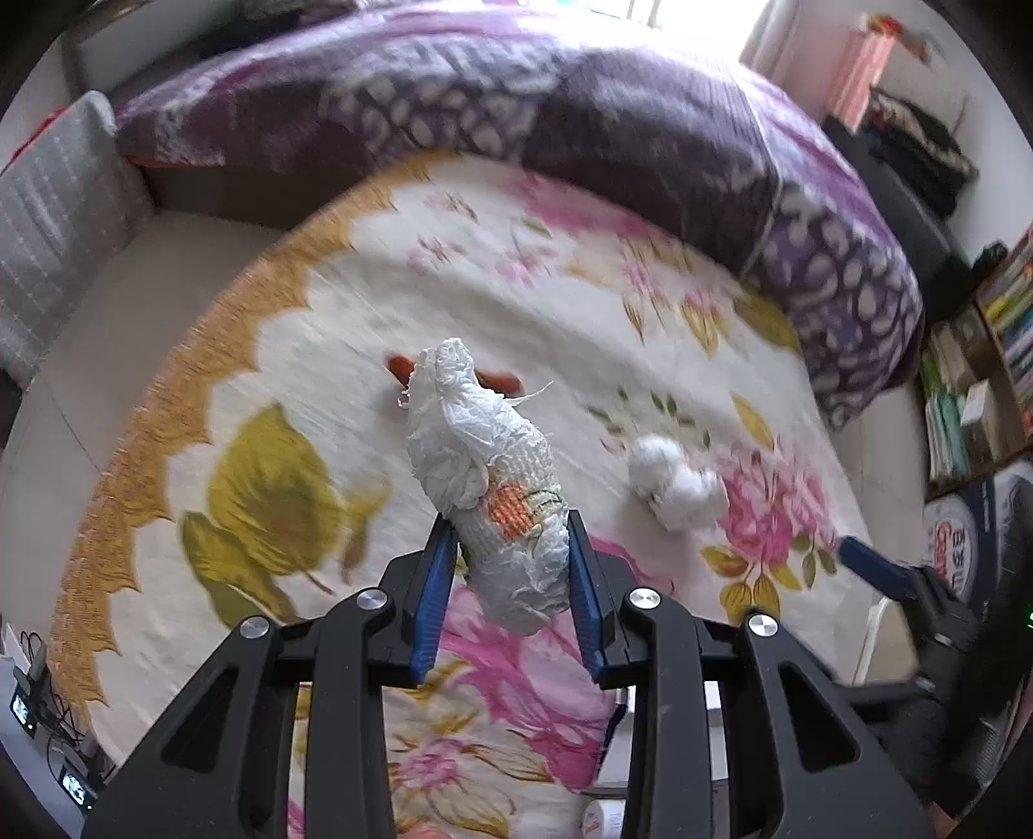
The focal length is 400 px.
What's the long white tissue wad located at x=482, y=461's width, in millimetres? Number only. 36
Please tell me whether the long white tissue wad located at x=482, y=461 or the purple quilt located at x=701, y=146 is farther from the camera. purple quilt
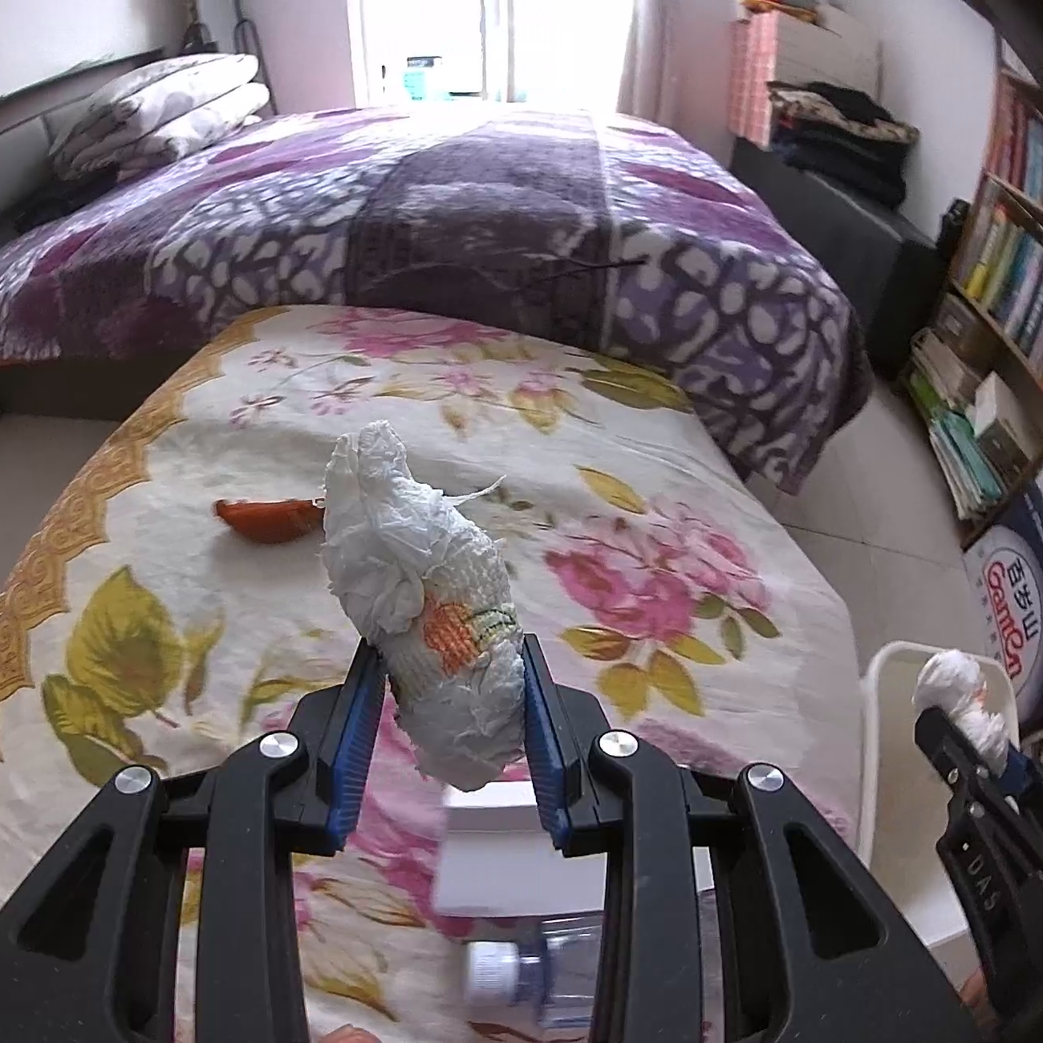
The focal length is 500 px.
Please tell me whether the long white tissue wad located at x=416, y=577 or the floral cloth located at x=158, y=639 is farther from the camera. floral cloth
